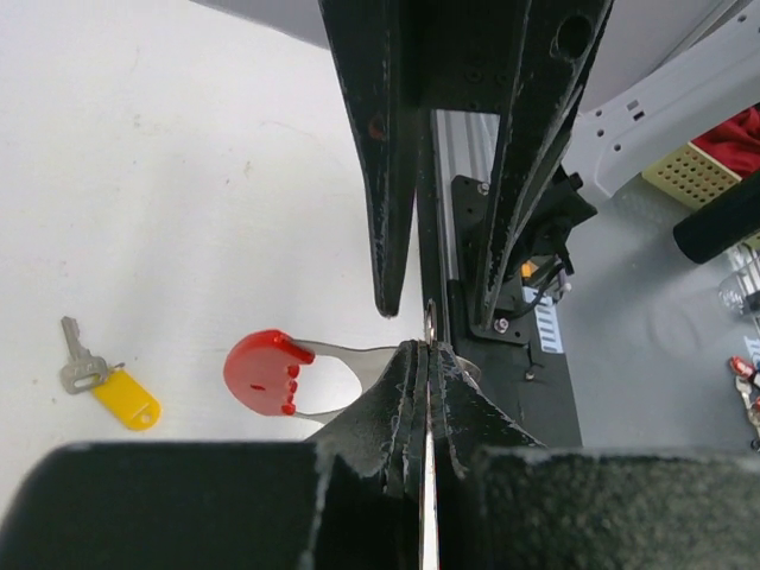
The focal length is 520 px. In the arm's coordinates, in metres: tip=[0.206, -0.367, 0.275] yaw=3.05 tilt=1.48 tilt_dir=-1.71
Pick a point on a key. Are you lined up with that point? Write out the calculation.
Key: at (86, 371)
Spot straight below the gripper: (256, 509)
Offset right in the image ≈ -0.123 m
Offset up in the image ≈ 0.070 m
Image right, in the arm's axes = (cos(yaw), sin(yaw)) = (cos(3.05), sin(3.05)) = (-0.996, 0.091)
Image up, in the arm's axes = (-sin(yaw), cos(yaw)) = (-0.091, -0.996)
Move = offset right × image right + offset up × image up = -0.123 × (-0.996, 0.091) + 0.070 × (-0.091, -0.996) = (0.116, -0.081) m
Goal = tip + move = (0.206, -0.367) + (0.116, -0.081) = (0.322, -0.448) m
Length of the move = √(0.116² + (-0.081)²) = 0.141 m
Lined up (within 0.02 m)? 0.141 ≥ 0.02, so no
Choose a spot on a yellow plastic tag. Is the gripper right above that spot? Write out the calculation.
Yellow plastic tag: at (121, 394)
Spot straight below the gripper: (256, 509)
Offset right in the image ≈ -0.099 m
Offset up in the image ≈ 0.059 m
Image right, in the arm's axes = (cos(yaw), sin(yaw)) = (cos(3.05), sin(3.05)) = (-0.996, 0.091)
Image up, in the arm's axes = (-sin(yaw), cos(yaw)) = (-0.091, -0.996)
Move = offset right × image right + offset up × image up = -0.099 × (-0.996, 0.091) + 0.059 × (-0.091, -0.996) = (0.093, -0.068) m
Goal = tip + move = (0.206, -0.367) + (0.093, -0.068) = (0.299, -0.435) m
Length of the move = √(0.093² + (-0.068)²) = 0.115 m
Lined up (within 0.02 m)? 0.115 ≥ 0.02, so no
